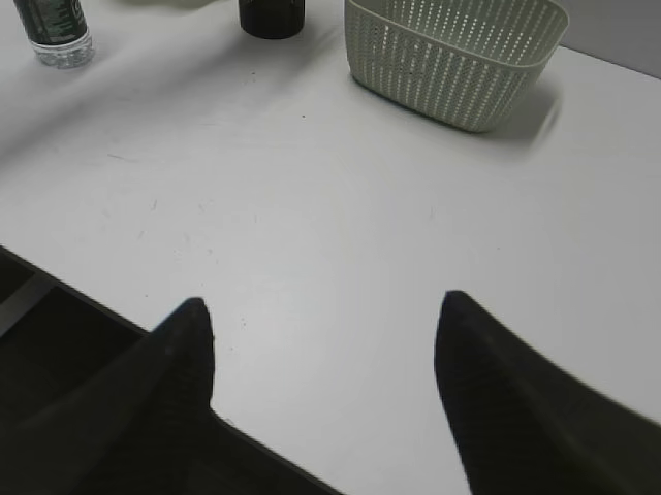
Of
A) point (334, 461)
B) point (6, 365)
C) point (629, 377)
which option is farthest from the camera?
point (6, 365)

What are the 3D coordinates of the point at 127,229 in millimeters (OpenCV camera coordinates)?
(-167, 1, 413)

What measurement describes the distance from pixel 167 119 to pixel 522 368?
0.474 meters

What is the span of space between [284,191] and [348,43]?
0.603 ft

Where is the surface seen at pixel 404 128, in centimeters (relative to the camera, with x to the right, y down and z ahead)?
(7.3, -10.3, 51.8)

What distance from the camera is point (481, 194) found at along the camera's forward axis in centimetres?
46.6

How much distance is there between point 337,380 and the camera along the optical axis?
0.346 m

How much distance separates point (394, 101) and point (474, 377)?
0.478 metres

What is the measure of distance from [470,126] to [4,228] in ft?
1.393

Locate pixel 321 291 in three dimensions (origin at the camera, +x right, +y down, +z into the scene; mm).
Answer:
(-9, 48, 388)

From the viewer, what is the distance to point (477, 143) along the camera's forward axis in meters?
0.511

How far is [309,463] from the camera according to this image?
1.023ft

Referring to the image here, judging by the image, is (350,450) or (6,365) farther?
(6,365)

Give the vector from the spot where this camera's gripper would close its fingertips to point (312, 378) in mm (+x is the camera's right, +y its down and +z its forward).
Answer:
(-13, 77, 224)

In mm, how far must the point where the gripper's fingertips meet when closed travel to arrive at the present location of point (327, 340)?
248

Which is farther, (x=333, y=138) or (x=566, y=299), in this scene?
(x=333, y=138)

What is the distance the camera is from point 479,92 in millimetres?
470

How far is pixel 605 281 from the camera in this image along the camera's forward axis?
1.358 feet

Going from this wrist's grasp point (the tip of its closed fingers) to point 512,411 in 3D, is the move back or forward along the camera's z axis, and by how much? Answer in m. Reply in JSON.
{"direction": "back", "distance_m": 0.041}

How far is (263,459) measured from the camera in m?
0.323

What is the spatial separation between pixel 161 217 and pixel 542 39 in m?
0.421

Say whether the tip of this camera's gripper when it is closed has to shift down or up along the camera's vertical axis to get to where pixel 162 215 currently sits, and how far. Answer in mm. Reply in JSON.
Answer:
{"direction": "up", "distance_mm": 37}

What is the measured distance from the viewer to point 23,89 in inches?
20.06

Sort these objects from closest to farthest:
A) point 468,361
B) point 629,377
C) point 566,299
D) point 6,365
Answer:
1. point 468,361
2. point 629,377
3. point 566,299
4. point 6,365

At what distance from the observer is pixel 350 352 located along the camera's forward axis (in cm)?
35.9

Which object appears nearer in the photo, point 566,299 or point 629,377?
point 629,377
